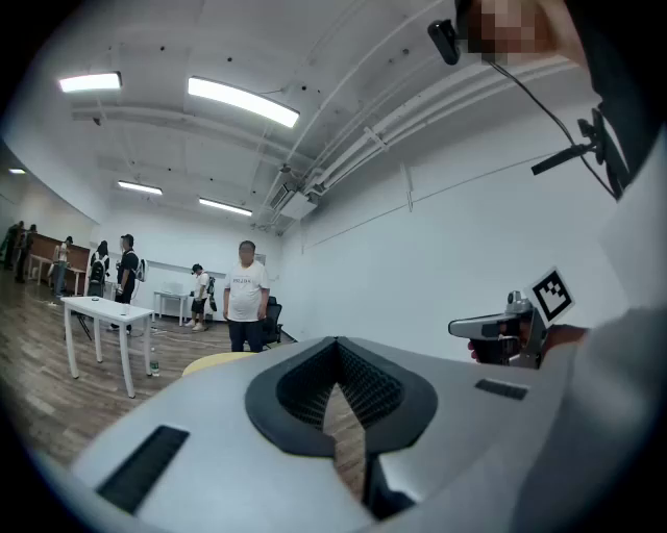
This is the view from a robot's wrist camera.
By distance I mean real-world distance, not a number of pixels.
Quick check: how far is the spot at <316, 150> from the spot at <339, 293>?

244.7 centimetres

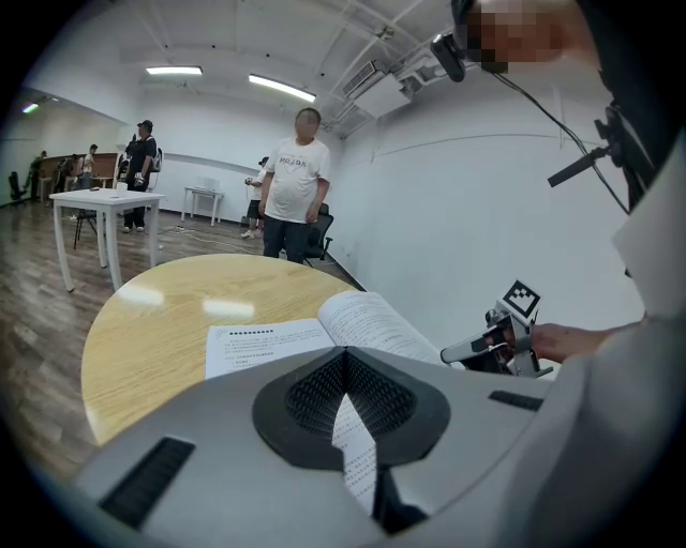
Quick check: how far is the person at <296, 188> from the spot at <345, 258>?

179.0 centimetres

